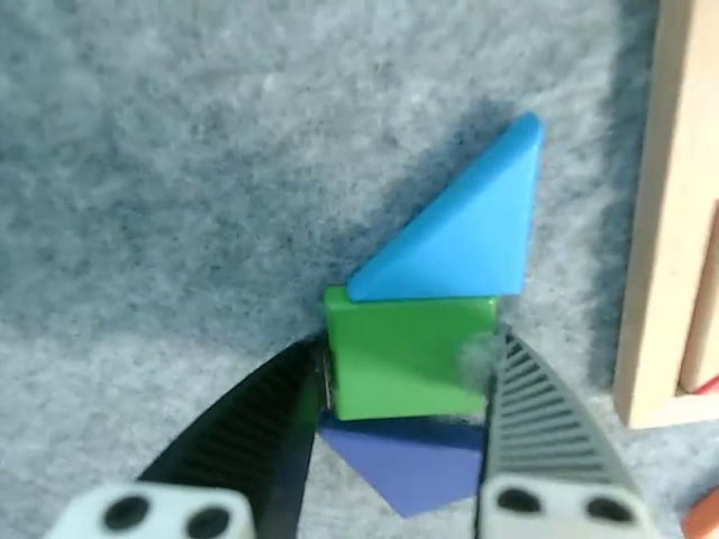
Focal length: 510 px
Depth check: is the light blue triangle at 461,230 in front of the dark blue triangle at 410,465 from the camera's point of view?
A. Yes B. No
A. Yes
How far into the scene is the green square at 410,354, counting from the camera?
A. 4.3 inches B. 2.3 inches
A. 4.3 inches
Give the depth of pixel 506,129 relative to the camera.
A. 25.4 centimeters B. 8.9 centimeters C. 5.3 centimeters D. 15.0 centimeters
B. 8.9 centimeters
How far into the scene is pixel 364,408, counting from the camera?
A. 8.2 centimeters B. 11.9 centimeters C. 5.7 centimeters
B. 11.9 centimeters
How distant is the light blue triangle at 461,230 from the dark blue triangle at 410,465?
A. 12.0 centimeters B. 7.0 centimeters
B. 7.0 centimeters
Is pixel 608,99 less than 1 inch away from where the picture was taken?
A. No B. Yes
A. No
